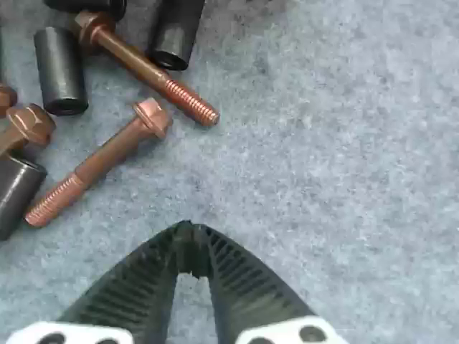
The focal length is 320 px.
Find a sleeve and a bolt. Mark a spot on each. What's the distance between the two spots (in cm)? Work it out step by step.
Sleeve: at (60, 70), depth ≈ 13.4 cm
Bolt: at (100, 163), depth ≈ 13.1 cm
Difference across the image ≈ 4.2 cm
Depth difference = 13.4 − 13.1 = 0.3 cm
Straight-line distance = √(difference across the image² + depth difference²) = √(4.2² + 0.3²) = 4.2 cm
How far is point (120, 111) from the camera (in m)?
0.146
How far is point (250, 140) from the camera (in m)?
0.140
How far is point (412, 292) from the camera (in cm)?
12.8
